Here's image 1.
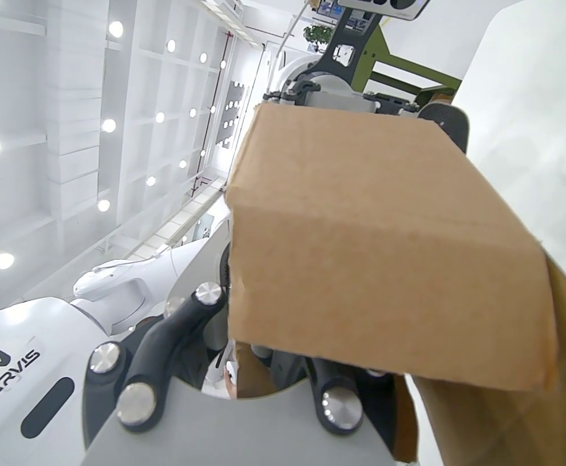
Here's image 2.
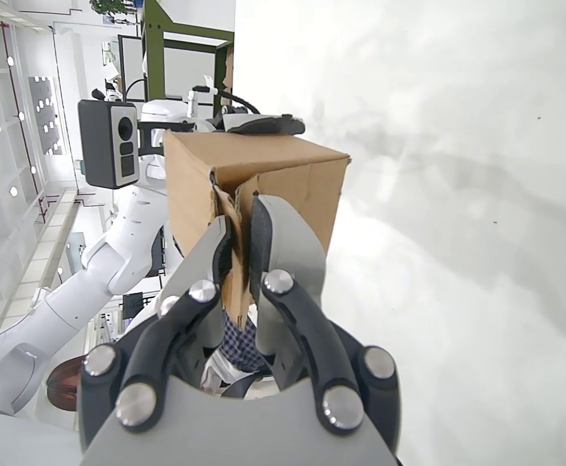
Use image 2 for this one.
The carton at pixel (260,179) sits 0.4 feet from the camera.
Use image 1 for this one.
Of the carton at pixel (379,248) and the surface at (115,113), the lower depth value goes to the carton at pixel (379,248).
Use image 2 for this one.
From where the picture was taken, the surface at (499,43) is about 0.6 feet away.
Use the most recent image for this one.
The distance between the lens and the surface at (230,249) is 0.4 feet.
